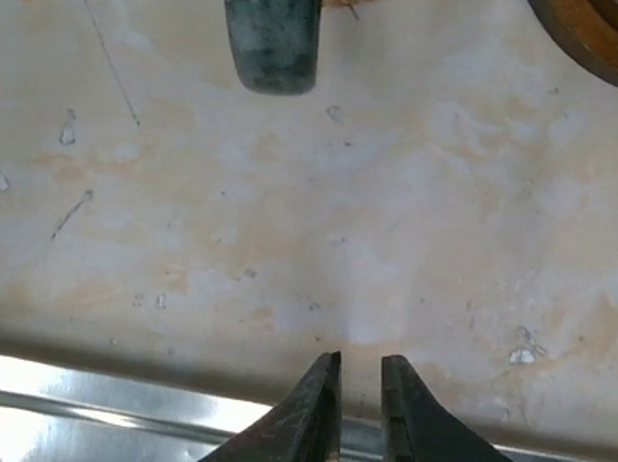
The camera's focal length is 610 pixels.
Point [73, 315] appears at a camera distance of 19.1 centimetres.
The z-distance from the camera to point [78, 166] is 19.0 centimetres.
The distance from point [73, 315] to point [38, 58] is 7.6 centimetres.
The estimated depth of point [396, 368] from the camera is 13.2 centimetres.
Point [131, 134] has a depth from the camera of 19.0 centimetres.
